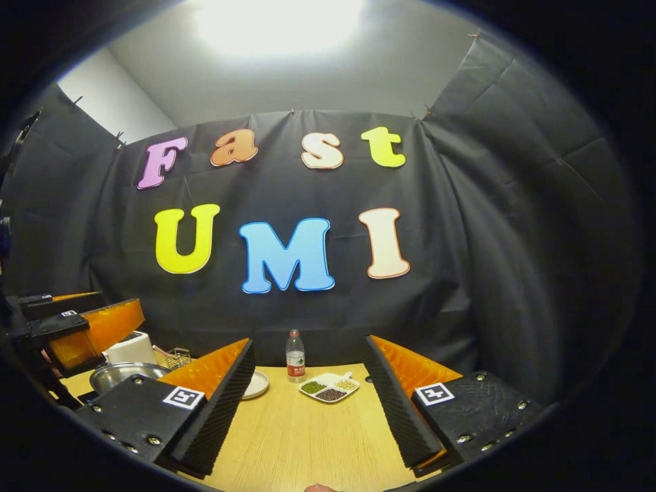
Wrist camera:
Q: Compare the depth of point <225, 289> and point <290, 357>; which is closer to the camera? Return JSON.
A: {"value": "point <290, 357>"}
Q: Give the depth of point <268, 216> relative to the camera. [mm] Return JSON.
A: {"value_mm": 840}
Q: depth of point <391, 146>
[mm] Return JSON.
A: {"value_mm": 957}
Q: Estimate how far from the lens point <203, 192> is. [mm] Return JSON.
A: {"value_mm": 825}
Q: Which is the more faraway one, point <475, 263> or point <226, 219>? Return JSON.
A: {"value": "point <226, 219>"}
Q: Estimate, in the real 3D scene, the distance from point <226, 219> to point <225, 289>. [mm] Return JSON.
A: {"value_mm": 318}
